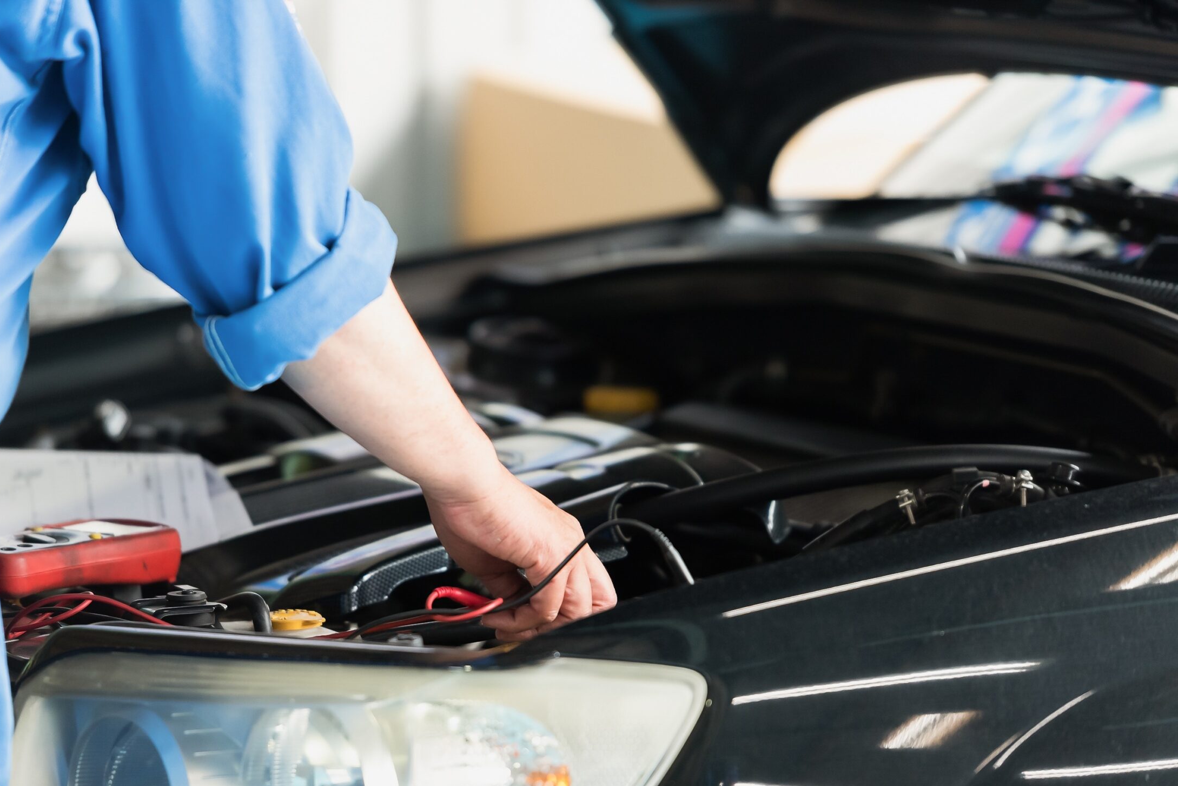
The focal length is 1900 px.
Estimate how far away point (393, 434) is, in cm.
136.1
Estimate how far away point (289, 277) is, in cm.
126.2
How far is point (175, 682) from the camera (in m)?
1.322
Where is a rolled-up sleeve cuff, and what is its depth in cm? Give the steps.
Position in the image: (306, 302)
Edges: (224, 372), (392, 230)
Size in the image = √((392 - 224)² + (372 - 230)²) = 220 px
Real size ≈ 14.7 cm
Depth = focal length · real size / size in the image = 1900 · 14.7 / 220 = 127.0 cm
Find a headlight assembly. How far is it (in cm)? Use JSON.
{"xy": [330, 775], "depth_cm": 128.1}
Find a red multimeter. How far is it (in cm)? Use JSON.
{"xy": [86, 556], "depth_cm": 157.0}
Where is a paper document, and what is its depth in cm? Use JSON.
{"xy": [105, 490], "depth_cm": 190.2}
